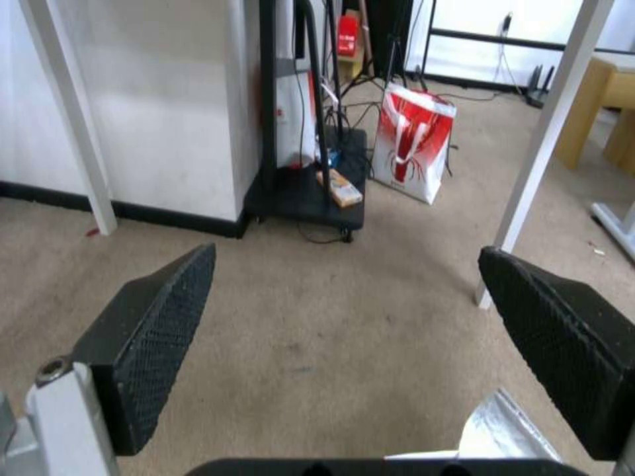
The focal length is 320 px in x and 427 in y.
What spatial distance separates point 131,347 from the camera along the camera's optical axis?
6.7 cm

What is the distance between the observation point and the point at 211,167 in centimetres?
98.8

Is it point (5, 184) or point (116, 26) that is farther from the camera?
point (5, 184)

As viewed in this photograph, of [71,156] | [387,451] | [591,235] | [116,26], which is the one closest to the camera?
[387,451]

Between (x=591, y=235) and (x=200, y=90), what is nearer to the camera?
(x=200, y=90)

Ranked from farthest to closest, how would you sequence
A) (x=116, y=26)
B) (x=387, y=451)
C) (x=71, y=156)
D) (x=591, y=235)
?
(x=591, y=235), (x=71, y=156), (x=116, y=26), (x=387, y=451)

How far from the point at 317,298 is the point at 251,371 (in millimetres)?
257

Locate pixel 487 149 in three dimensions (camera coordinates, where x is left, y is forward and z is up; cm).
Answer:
(-95.0, 182.0, 39.3)

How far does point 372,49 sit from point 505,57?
3.555 feet

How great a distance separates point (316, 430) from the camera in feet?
2.219

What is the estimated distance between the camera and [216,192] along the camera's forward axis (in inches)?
40.36

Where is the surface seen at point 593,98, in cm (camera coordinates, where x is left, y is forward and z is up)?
(-137.7, 160.6, 54.2)

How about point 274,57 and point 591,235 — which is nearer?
point 274,57

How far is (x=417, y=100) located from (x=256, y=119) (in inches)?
24.70

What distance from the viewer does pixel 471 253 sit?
3.750ft

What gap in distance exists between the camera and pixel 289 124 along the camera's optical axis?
111.1cm

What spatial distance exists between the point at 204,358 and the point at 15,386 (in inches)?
15.32

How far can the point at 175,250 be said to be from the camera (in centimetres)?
102.2

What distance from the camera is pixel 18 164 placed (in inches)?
42.53

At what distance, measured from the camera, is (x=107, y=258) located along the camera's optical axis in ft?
3.213

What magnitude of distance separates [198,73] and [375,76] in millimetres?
2092

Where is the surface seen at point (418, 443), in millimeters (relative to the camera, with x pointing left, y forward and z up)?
(-204, 665, -314)

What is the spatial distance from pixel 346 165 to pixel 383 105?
236 millimetres
